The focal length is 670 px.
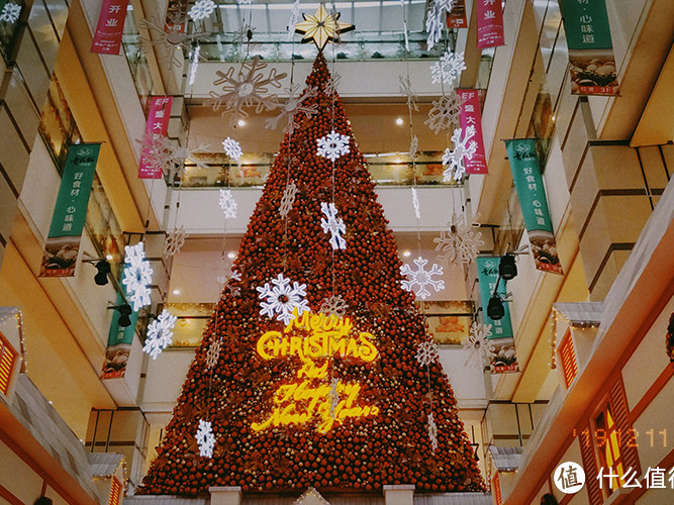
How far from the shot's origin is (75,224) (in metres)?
8.45

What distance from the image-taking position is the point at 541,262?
7.55 m

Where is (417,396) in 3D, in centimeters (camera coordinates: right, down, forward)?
(109, 195, 901)

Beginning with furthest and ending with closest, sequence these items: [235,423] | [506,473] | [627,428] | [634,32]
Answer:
[235,423] → [506,473] → [634,32] → [627,428]

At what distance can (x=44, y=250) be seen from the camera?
27.1ft

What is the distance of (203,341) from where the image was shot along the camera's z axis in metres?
9.47

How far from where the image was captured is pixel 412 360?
9236mm

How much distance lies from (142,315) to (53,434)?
6.37 metres

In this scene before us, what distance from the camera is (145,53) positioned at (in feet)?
40.1

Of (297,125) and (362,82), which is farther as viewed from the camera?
(362,82)

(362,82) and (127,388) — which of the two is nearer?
(127,388)

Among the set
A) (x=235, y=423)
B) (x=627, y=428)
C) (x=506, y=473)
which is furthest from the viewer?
(x=235, y=423)

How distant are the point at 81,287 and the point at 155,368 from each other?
3151 millimetres

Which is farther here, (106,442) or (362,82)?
(362,82)

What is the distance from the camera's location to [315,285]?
9.50m

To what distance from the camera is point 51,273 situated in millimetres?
8129

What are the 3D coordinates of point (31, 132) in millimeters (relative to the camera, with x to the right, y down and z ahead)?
(-3156, -1239, 6956)

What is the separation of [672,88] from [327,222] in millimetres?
4999

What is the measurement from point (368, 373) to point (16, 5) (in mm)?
5958

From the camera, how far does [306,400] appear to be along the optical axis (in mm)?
8718

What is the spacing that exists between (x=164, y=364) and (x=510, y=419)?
6.38m

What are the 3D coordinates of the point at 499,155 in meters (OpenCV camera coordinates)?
(2.74, -1.64, 11.22)

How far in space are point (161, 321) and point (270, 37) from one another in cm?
751
